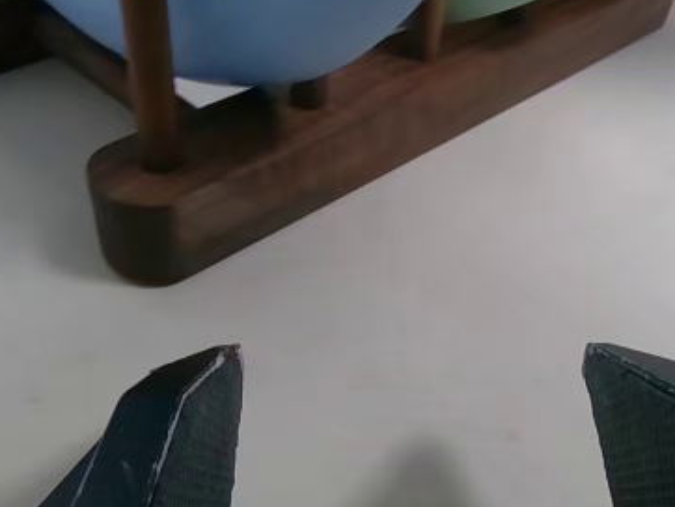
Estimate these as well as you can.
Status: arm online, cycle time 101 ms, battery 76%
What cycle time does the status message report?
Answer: 101 ms
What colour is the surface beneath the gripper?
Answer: Whitish grey
Point [28, 306] nearer to the lens than point [619, 416]?
Answer: no
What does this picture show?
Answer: A robot gripper's dark jaws are open above a pale surface, near a dark wooden rack with upright pegs holding a blue item and a green item.
What's farther from the viewpoint: point [394, 273] or point [619, 6]?
Answer: point [619, 6]
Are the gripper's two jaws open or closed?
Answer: Open
Let me know the depth of the rack at [308, 155]. (in cm) Round it. Digits only.
Answer: 15
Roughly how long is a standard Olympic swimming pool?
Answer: A standard Olympic swimming pool is 50 metres long.
